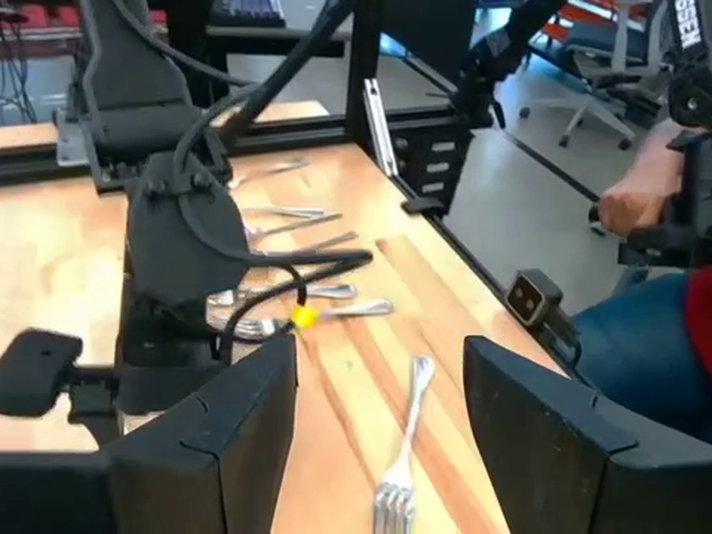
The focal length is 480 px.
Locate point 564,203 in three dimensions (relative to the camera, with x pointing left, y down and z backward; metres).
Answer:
(-1.067, -0.322, -2.485)

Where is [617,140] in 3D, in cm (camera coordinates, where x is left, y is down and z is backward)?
(-171.1, -82.8, -317.3)

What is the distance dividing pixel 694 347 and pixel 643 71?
118.05 inches

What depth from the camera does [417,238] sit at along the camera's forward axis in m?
0.629

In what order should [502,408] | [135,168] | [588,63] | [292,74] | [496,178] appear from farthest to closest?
[588,63]
[496,178]
[292,74]
[135,168]
[502,408]

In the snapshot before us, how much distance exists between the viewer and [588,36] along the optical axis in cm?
319.9

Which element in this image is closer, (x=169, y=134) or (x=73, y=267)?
(x=169, y=134)

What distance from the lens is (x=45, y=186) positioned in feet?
2.060

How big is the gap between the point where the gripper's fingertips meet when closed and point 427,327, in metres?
0.411

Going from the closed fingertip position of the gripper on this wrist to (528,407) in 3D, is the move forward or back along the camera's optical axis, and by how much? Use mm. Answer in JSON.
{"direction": "back", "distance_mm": 30}

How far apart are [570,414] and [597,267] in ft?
7.450

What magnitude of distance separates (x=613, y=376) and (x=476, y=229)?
1519 millimetres

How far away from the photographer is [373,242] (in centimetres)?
61.2

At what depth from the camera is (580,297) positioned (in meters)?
1.940

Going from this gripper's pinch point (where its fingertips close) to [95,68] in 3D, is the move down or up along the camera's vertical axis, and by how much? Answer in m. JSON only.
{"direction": "up", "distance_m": 0.138}

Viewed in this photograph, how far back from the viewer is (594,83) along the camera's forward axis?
10.219 feet

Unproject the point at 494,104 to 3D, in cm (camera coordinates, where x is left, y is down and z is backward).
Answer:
(-25.7, -30.1, -89.8)

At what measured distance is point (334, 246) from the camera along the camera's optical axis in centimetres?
59.9

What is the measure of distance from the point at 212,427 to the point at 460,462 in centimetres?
38.1

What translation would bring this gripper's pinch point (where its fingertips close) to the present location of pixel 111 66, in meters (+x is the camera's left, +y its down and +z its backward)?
(0.154, -0.141, -0.175)

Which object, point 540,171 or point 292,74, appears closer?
point 292,74

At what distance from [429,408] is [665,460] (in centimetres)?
39.6

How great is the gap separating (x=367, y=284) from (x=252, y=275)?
5.11 inches

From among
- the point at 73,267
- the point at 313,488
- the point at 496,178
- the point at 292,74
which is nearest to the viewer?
the point at 313,488

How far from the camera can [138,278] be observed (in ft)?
0.767

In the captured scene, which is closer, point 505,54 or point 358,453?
point 358,453

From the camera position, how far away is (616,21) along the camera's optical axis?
3.082 metres
